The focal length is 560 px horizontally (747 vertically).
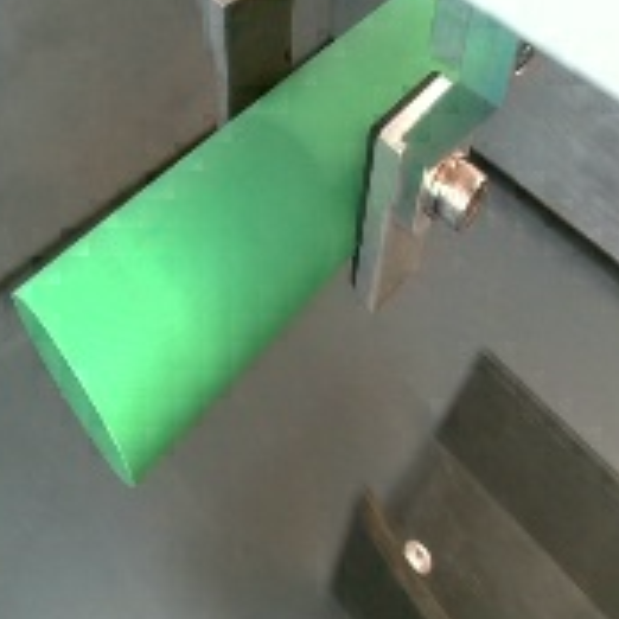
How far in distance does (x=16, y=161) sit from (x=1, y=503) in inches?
5.50

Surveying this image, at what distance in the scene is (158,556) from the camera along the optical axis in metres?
0.244

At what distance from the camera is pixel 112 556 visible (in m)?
0.242

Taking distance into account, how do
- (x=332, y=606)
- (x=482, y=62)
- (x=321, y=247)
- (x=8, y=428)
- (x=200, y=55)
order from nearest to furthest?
(x=482, y=62) → (x=321, y=247) → (x=332, y=606) → (x=8, y=428) → (x=200, y=55)

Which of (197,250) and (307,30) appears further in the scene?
(307,30)

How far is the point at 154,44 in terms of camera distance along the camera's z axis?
34.3 centimetres

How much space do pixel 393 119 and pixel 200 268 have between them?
0.151 ft

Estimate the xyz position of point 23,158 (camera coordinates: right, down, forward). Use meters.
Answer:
(-0.159, -0.063, 0.301)

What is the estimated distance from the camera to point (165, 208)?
0.118 meters

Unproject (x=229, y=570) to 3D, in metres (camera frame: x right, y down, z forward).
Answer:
(-0.036, 0.087, 0.245)

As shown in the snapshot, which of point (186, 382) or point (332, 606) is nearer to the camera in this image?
point (186, 382)

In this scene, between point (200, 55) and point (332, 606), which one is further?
point (200, 55)

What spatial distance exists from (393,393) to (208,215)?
0.194 metres

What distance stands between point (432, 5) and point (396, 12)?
1.1 cm

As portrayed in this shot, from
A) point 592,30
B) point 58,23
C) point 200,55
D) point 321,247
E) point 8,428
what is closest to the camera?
point 592,30

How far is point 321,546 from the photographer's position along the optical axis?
25.4 centimetres

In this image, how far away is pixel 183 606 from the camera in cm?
23.6

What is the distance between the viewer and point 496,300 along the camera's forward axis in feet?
1.080

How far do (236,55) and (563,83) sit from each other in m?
0.280

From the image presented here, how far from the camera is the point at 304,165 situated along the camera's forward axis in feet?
0.423

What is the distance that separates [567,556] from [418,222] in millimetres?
184

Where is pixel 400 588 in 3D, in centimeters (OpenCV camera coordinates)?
(3.1, 7.1, 19.0)

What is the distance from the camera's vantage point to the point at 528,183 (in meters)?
0.360
